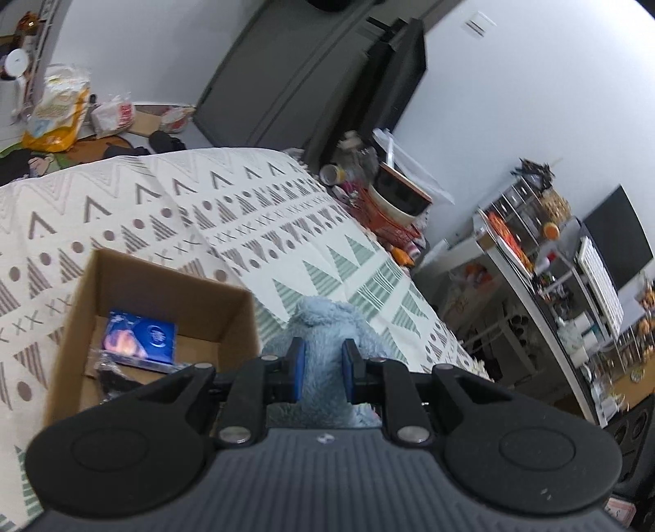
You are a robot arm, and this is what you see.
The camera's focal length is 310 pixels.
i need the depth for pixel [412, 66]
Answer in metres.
About 0.809 m
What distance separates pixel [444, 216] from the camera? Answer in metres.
About 1.065 m
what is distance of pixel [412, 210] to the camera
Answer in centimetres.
About 71.5 cm
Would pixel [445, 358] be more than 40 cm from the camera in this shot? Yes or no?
Yes
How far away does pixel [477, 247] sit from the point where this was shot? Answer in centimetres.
About 64.1 cm
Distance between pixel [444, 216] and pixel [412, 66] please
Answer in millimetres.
About 559 mm
